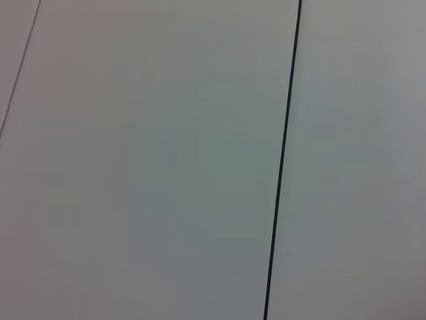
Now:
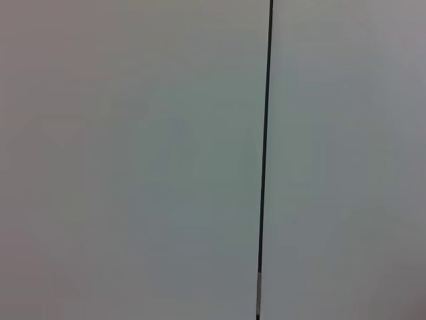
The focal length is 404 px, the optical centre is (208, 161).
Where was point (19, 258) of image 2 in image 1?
[31, 291]
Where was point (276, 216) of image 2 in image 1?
[285, 273]
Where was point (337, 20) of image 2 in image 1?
[354, 90]
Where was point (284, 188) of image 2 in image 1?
[295, 245]
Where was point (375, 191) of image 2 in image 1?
[384, 257]
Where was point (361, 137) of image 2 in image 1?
[372, 202]
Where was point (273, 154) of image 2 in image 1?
[286, 211]
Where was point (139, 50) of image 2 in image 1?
[167, 102]
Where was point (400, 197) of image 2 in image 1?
[407, 266]
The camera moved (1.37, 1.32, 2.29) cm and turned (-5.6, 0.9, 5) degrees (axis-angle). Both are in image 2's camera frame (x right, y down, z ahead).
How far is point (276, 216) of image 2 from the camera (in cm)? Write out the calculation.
In image 1: (285, 273)
Lens distortion: small
Corrected for the turn = (285, 273) rotated by (5.6, -0.9, -5) degrees = (284, 225)
Shift in y = 225 - 216 = 9 px, too small to triangulate
Depth: about 48.4 cm
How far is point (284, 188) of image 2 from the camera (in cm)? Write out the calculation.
In image 1: (295, 245)
Lens distortion: small
Corrected for the turn = (295, 245) rotated by (5.6, -0.9, -5) degrees = (292, 197)
Shift in y = 197 - 188 = 9 px, too small to triangulate
Depth: about 48.6 cm
